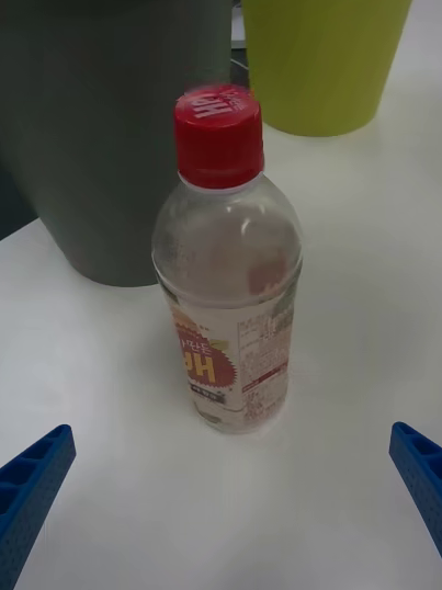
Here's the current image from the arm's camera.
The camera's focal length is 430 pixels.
Question: For this image, determine the depth of point 265,306.
Answer: 0.185 m

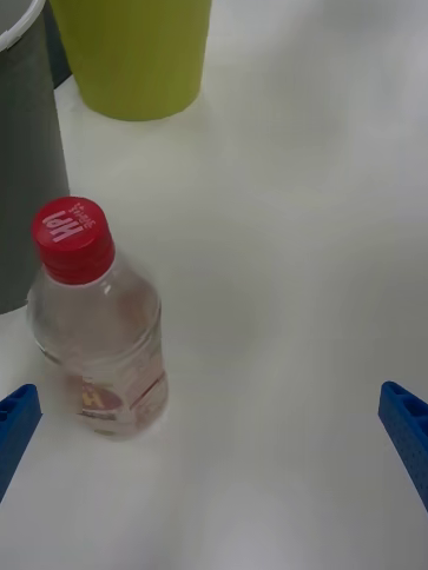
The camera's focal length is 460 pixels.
Question: For this image, determine the depth of point 229,167.
Answer: 0.514 m

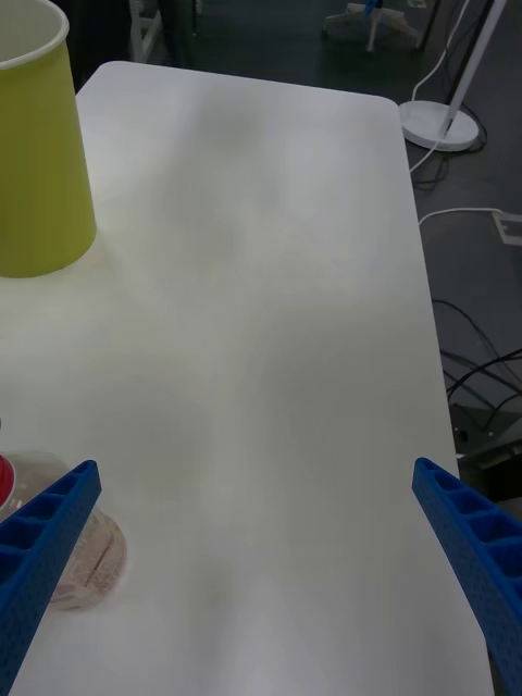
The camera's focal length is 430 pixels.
Question: For this image, determine the depth of point 489,208.
Answer: 1.963 m

